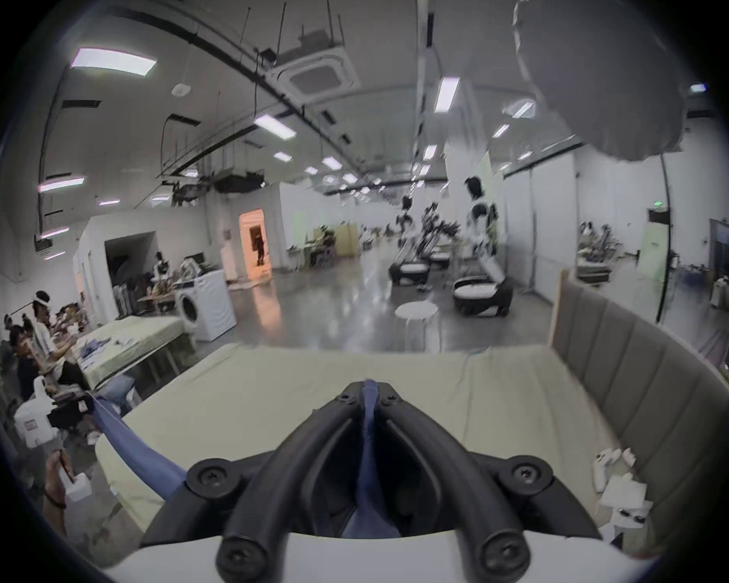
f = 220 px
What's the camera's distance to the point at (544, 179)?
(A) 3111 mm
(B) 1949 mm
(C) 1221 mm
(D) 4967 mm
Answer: B
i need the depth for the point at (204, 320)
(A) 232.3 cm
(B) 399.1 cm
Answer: A
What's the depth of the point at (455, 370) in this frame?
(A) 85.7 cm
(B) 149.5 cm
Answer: A
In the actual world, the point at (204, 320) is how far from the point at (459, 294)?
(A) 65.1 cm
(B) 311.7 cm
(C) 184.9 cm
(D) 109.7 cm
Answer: B
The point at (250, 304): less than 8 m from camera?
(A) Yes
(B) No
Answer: A
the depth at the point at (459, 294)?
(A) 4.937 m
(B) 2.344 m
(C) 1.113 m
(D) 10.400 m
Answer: B
